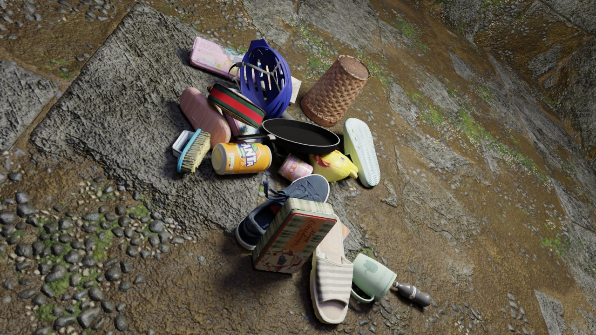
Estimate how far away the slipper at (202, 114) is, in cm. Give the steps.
Edge pixels: (183, 91), (228, 142)
Physical size across the line of sight ≈ 18.2 cm
Apparent size = sqrt((228 - 183)^2 + (142 - 91)^2) = 68 px
Focal length ≈ 430 px
Depth = focal length * physical size / apparent size = 430 * 18.2 / 68 = 115.1 cm
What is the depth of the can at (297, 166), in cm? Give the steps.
Edge pixels: (286, 158), (311, 174)
Physical size across the line of sight ≈ 8.2 cm
Apparent size = sqrt((311 - 286)^2 + (174 - 158)^2) = 30 px
Depth = focal length * physical size / apparent size = 430 * 8.2 / 30 = 117.5 cm
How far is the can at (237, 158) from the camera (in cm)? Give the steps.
Edge pixels: (211, 159), (271, 157)
Physical size across the line of sight ≈ 15.5 cm
Apparent size = sqrt((271 - 211)^2 + (159 - 157)^2) = 60 px
Depth = focal length * physical size / apparent size = 430 * 15.5 / 60 = 111.1 cm
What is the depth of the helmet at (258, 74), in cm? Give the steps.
Edge pixels: (243, 56), (289, 103)
Physical size across the line of sight ≈ 18.9 cm
Apparent size = sqrt((289 - 243)^2 + (103 - 56)^2) = 66 px
Depth = focal length * physical size / apparent size = 430 * 18.9 / 66 = 123.1 cm
